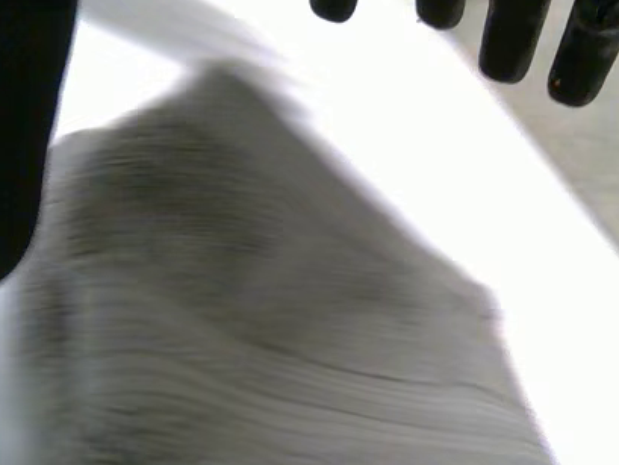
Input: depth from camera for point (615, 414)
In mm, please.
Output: 365 mm
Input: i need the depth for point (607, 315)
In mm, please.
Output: 471 mm
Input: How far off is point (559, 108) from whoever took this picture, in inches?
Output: 27.5 in
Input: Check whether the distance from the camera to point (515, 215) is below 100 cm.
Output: yes
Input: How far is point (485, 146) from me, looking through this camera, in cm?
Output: 58.7 cm
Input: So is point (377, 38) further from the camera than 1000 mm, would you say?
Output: no
